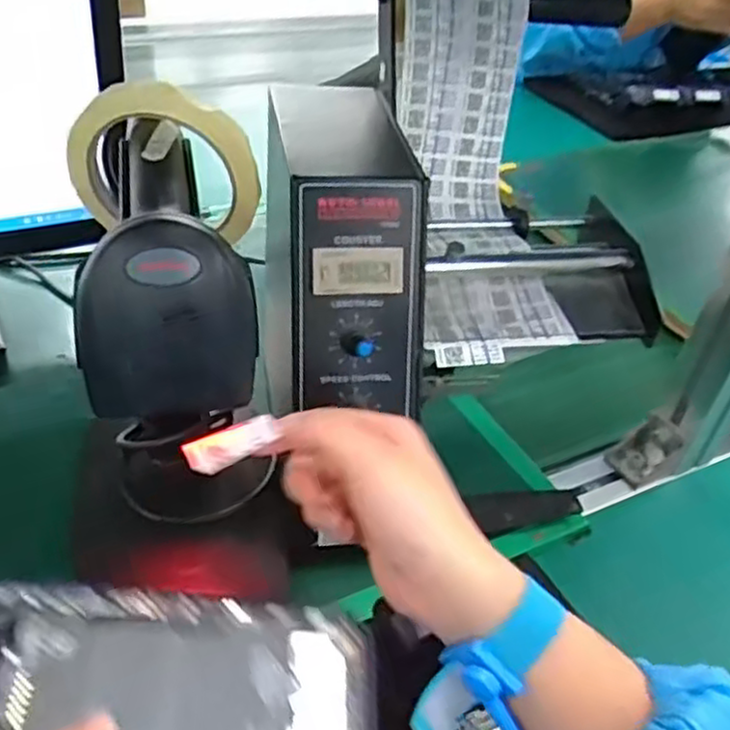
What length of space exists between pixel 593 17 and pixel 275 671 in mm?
466

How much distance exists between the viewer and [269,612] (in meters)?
0.28

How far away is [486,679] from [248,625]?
0.10 meters

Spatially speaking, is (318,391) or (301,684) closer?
(301,684)

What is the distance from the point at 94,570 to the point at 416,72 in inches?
13.97

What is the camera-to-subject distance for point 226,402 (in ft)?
0.99

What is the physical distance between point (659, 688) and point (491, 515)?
20.1cm

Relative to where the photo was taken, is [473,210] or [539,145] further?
[539,145]

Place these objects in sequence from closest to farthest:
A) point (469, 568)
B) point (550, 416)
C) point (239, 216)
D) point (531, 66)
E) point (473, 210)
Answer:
1. point (469, 568)
2. point (239, 216)
3. point (473, 210)
4. point (550, 416)
5. point (531, 66)

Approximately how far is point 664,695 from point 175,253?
0.853 feet

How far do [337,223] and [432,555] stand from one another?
17.4 centimetres

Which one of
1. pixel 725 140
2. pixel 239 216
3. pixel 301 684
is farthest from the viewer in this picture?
pixel 725 140

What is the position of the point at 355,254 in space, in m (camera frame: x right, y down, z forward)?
(-0.005, -0.057, 0.379)

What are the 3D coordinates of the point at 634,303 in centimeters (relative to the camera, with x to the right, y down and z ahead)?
(16.5, -3.8, 45.9)

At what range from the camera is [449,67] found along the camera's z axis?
17.98 inches

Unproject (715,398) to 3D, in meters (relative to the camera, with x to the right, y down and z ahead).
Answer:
(0.247, 0.024, 0.529)

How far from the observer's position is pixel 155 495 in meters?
0.45

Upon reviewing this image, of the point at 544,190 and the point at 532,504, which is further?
the point at 544,190

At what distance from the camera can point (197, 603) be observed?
278 millimetres

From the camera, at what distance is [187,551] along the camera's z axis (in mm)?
444

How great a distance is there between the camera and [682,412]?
21.78 inches

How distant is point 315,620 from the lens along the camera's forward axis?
0.28m

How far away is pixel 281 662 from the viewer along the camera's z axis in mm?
266
